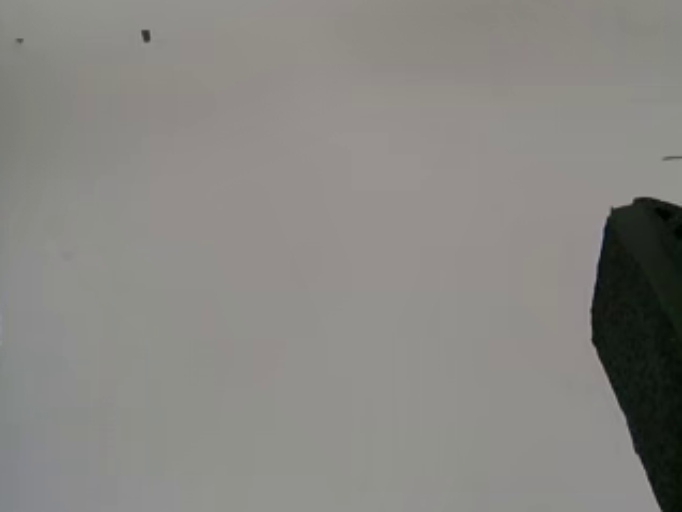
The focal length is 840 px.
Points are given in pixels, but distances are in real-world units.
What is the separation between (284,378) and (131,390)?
62 mm

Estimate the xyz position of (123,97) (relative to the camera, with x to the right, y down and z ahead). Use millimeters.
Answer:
(-99, -72, 376)

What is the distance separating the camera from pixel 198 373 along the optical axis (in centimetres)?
35.5

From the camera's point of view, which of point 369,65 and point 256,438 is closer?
point 256,438

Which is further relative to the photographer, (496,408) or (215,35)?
(215,35)

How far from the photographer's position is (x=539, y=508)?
0.35m

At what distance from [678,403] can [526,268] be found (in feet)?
0.93

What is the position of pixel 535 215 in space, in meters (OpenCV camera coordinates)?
(0.087, -0.019, 0.374)

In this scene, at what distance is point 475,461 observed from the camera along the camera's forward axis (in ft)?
1.16

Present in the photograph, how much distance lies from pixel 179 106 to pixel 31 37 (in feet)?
0.25

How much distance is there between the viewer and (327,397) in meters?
0.36

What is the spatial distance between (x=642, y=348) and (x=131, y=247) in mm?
292

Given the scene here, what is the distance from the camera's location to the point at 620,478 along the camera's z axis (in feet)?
1.16

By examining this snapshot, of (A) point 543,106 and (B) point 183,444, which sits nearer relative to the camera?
(B) point 183,444

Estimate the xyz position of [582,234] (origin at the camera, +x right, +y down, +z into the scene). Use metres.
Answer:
(0.108, -0.010, 0.374)

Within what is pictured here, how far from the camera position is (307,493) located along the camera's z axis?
34.8 cm

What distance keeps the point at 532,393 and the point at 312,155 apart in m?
0.14

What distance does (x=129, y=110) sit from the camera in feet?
1.23

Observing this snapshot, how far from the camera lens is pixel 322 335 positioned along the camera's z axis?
1.182 ft

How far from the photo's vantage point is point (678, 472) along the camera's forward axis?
9.2cm

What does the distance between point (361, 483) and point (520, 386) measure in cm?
7.7
